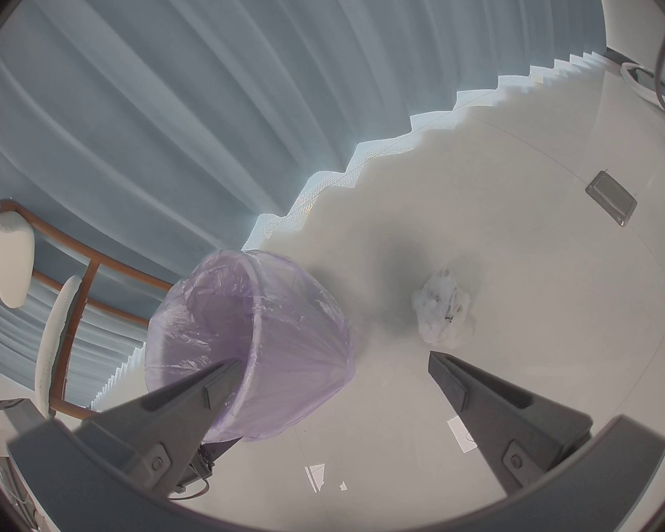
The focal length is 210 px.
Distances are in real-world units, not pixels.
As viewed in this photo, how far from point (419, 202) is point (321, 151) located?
11.68 inches

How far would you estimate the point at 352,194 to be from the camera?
1.786 ft

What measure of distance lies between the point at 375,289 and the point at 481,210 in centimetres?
27.0

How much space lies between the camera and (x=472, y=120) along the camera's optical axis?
0.452 meters

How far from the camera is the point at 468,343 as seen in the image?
0.274 metres

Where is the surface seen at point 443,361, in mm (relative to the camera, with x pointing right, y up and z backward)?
(51, -45, -83)

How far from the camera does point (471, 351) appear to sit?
0.873ft

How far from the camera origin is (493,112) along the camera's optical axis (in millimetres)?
423

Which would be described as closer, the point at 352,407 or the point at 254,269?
the point at 254,269

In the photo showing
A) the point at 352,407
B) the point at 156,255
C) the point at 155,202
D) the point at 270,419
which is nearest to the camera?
the point at 270,419

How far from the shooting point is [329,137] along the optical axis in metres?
0.468

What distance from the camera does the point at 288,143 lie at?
0.506m

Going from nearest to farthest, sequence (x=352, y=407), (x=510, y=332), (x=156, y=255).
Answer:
(x=510, y=332)
(x=352, y=407)
(x=156, y=255)

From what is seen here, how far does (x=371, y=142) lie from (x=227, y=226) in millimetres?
512

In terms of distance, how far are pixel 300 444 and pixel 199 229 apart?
1.870 feet

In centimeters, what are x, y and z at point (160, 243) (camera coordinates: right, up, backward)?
(-52.1, 6.4, -51.1)

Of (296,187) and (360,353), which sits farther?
(296,187)

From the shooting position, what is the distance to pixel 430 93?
0.440m

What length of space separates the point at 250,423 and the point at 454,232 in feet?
1.409

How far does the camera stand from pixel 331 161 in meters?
0.538

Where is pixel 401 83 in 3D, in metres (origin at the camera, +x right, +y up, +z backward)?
(0.172, 0.458, -0.392)

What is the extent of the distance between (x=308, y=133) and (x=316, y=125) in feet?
0.144

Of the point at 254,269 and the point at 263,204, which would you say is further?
the point at 263,204
